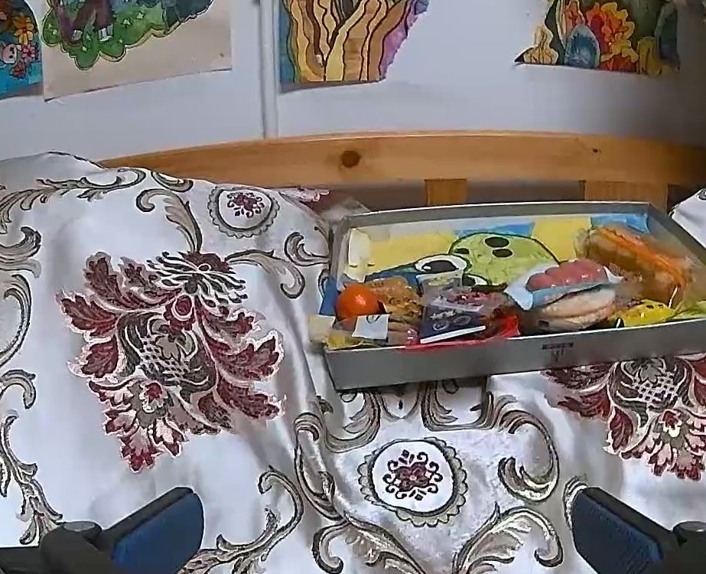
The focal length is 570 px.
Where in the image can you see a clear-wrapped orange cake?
[638,261]

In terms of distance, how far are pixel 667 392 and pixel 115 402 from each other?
1.235 feet

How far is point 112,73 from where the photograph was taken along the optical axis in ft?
2.106

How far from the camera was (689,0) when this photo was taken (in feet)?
1.567

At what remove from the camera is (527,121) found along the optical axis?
0.672 meters

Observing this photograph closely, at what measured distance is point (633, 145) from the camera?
0.612 meters

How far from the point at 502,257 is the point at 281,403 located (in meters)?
0.293

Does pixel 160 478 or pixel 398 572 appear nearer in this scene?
pixel 398 572

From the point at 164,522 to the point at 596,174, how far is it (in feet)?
2.071

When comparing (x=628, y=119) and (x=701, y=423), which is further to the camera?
(x=628, y=119)

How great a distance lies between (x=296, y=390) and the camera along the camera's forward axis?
1.222 feet

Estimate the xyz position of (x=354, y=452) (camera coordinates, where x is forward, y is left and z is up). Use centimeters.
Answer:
(35.7, 0.0, -10.6)

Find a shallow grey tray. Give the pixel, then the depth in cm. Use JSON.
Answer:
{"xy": [541, 353], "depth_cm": 39.2}

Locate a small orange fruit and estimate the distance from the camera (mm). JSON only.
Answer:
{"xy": [359, 300], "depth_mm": 448}

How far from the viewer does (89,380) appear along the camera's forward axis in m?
0.328

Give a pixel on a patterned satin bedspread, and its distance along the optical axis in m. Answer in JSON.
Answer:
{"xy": [135, 364], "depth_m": 0.338}

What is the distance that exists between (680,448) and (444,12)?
21.58 inches

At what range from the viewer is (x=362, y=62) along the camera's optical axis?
65.1 cm

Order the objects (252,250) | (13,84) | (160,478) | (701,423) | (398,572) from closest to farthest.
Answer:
(398,572), (160,478), (701,423), (252,250), (13,84)

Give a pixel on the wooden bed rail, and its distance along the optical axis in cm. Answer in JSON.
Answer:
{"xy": [350, 159], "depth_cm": 61.9}

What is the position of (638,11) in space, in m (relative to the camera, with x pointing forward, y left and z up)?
(0.626, -0.365, 0.376)

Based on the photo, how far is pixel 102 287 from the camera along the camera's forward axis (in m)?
0.366
